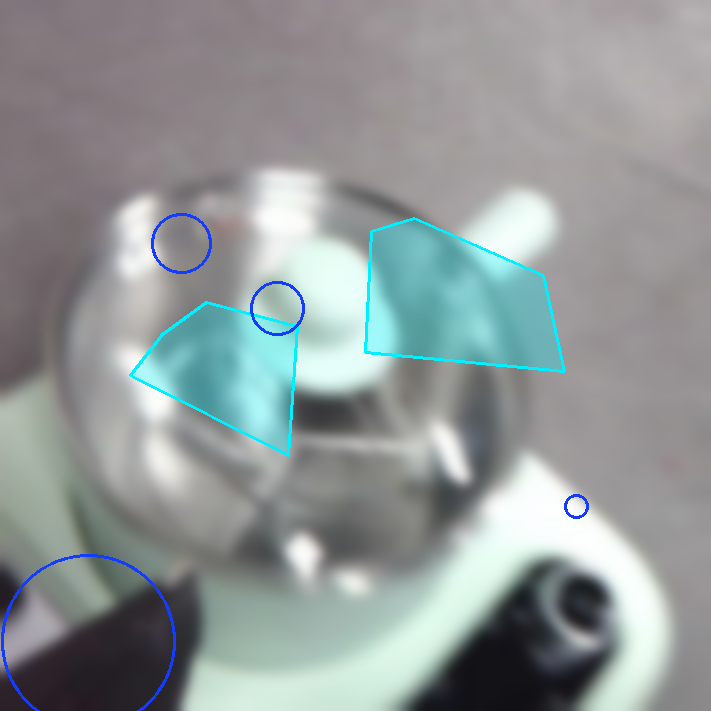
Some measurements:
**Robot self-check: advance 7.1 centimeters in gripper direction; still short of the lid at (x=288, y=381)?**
Yep.

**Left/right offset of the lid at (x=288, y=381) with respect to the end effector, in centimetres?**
Left: 6 centimeters.

